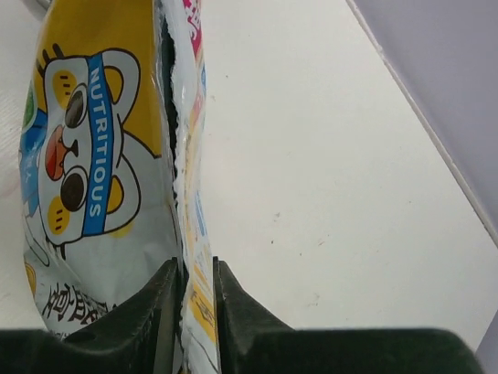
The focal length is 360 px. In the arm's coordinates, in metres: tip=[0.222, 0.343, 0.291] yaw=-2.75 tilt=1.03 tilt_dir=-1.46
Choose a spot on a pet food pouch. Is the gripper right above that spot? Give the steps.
Pet food pouch: at (105, 219)
Spot straight below the gripper: (103, 262)
Error right in the image ≈ -0.028 m
Error up in the image ≈ 0.027 m
Image right, in the arm's axes = (cos(yaw), sin(yaw)) = (cos(-2.75), sin(-2.75)) = (-0.924, -0.382)
Image up, in the arm's axes = (-sin(yaw), cos(yaw)) = (0.382, -0.924)
Move = error right × image right + error up × image up = -0.028 × (-0.924, -0.382) + 0.027 × (0.382, -0.924) = (0.036, -0.014) m
Goal = tip + move = (0.222, 0.343) + (0.036, -0.014) = (0.258, 0.329) m
Distance to move = √(0.036² + (-0.014)²) = 0.039 m
Lined up (within 0.02 m)? 0.039 ≥ 0.02, so no
